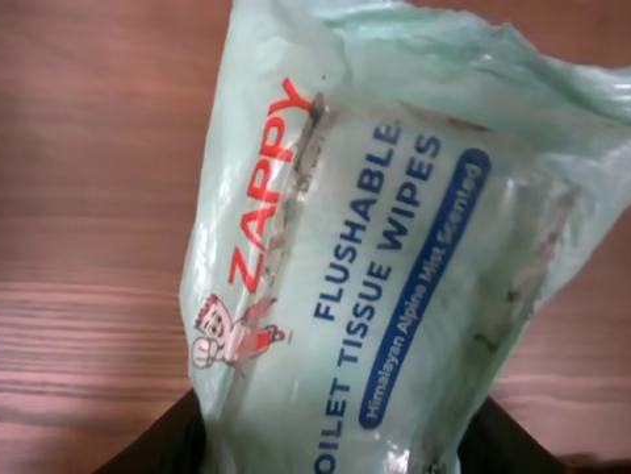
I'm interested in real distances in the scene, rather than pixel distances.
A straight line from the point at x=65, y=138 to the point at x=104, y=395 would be 20.9 cm long.
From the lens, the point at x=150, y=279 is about 34.6 cm away.
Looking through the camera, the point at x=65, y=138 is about 31.4 cm away.
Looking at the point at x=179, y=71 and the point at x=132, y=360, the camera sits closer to the point at x=179, y=71.
